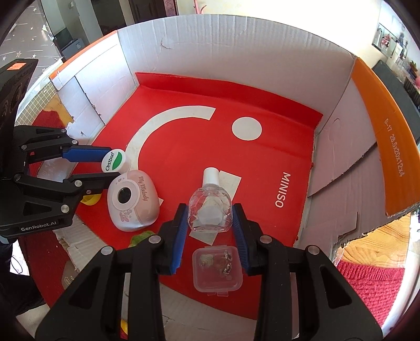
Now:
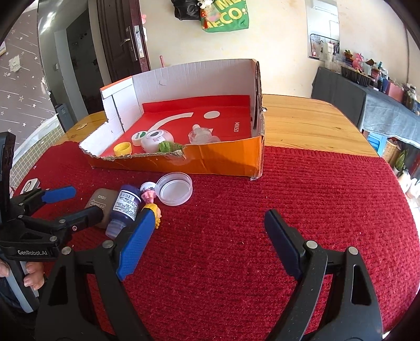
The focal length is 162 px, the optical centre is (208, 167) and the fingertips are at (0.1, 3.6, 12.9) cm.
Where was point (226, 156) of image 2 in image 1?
out of view
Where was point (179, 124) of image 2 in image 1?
[184, 141]
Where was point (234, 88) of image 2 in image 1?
[300, 89]
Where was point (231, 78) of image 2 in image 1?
[301, 71]
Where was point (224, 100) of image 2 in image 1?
[274, 102]
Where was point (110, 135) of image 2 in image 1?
[81, 138]
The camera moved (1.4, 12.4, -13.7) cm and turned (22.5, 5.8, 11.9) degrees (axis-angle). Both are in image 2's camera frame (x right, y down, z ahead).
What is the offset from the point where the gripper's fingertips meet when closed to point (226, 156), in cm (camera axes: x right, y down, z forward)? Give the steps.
Match in image 1: out of view, so can't triangulate
Estimated depth ≈ 15.1 cm
Right of the camera = (x − centre x) × depth ÷ focal length = (226 − 208) × 15.1 ÷ 162 = 1.7 cm
Down from the camera = (y − centre y) × depth ÷ focal length = (156 − 167) × 15.1 ÷ 162 = -1.0 cm
Offset = (right, down, depth) − fingertips = (1.7, -1.0, 15.1) − (0.1, 3.6, 12.9) = (1.6, -4.6, 2.2) cm
Would the fingertips close on that exact spot? no
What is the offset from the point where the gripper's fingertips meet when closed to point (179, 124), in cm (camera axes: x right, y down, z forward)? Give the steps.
Match in image 1: (184, 141)
Lens distortion: small
With the camera's turn undone = (184, 141) rotated by (-22.5, -5.8, -11.9) degrees = (168, 213)
Disparity in y = 213 − 124 = 89 px
Pixels from centre = 213 − 167 = 46 px
Depth = (focal length × move down − pixels from centre × move ahead) ÷ disparity = (162 × 12.4 − 46 × (-13.7)) ÷ 89 = (2008.8 − (-630.2)) ÷ 89 = 2639 ÷ 89 = 29.7 cm
Right of the camera ≈ -5.6 cm
Down from the camera ≈ -8.1 cm
Offset = (right, down, depth) − fingertips = (-5.6, -8.1, 29.7) − (0.1, 3.6, 12.9) = (-5.7, -11.7, 16.8) cm
Would the fingertips close on that exact spot? no
